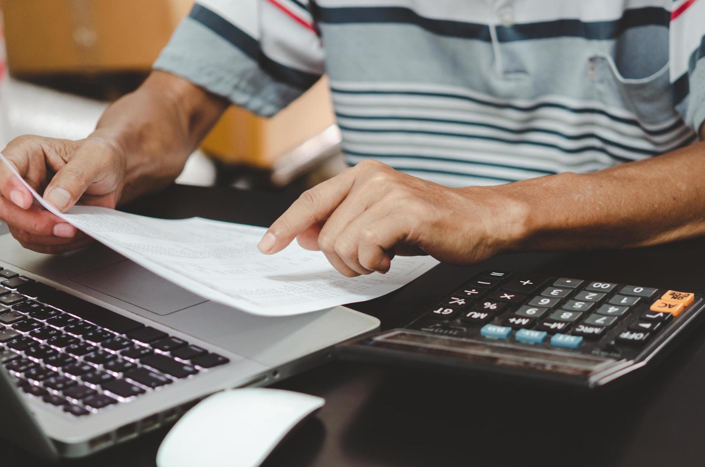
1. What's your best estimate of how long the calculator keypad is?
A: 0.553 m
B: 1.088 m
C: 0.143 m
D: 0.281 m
C
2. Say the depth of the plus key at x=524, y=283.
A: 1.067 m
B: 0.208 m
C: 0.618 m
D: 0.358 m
C
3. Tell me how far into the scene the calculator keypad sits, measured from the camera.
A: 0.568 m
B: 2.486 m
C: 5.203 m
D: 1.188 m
A
